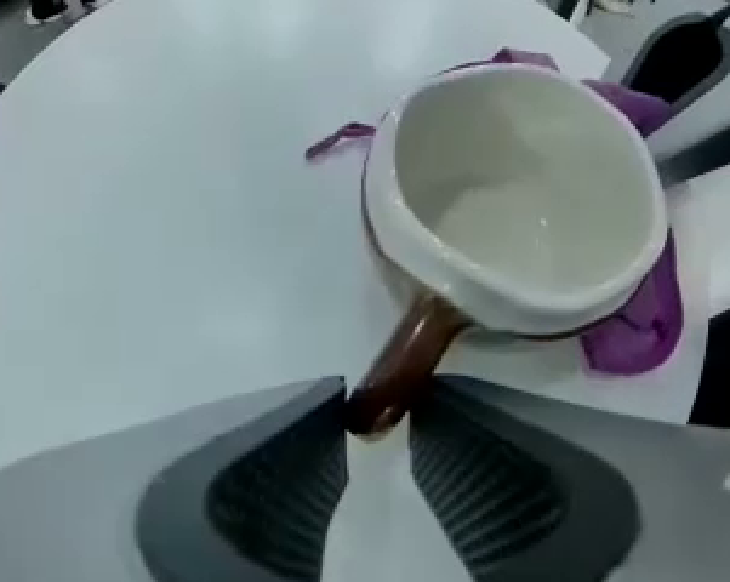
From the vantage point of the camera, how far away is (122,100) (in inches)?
7.81

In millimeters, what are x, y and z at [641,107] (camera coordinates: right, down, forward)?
(131, -79, 131)

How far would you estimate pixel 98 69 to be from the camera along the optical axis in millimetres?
204

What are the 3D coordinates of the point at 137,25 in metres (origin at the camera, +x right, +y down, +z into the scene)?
(-0.191, -0.205, 0.217)

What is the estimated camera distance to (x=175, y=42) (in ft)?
0.705

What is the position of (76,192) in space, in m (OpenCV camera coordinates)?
(-0.171, -0.049, 0.178)

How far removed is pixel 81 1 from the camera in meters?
1.284

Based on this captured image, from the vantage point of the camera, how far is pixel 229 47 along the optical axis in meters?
0.216

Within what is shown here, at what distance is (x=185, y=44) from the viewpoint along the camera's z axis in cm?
21.5

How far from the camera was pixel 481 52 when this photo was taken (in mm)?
217

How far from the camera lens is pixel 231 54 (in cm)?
21.4

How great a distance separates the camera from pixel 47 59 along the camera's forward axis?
202 millimetres
